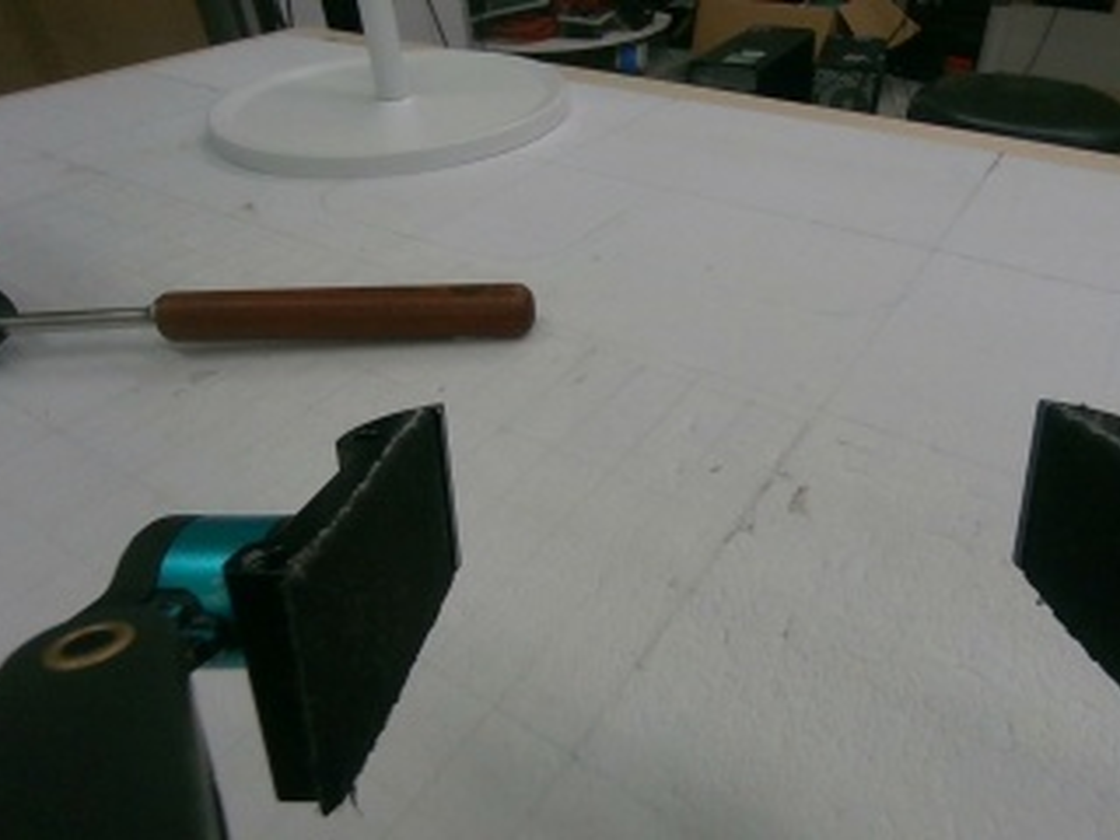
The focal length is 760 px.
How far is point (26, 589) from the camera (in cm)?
18.3
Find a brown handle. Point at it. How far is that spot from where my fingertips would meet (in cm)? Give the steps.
Where the fingertips would meet: at (718, 463), depth ≈ 11.2 cm
Brown handle: at (372, 313), depth ≈ 25.1 cm
Forward = object depth - fingertip depth = 25.1 - 11.2 = 13.9 cm
Right of the fingertips ≈ -10.3 cm
Down from the fingertips ≈ -4.2 cm
Straight-line distance = √(forward² + right² + down²) = √(13.9² + (-10.3)² + (-4.2)²) = 17.8 cm
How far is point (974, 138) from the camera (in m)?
0.42
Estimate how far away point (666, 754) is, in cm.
15.0
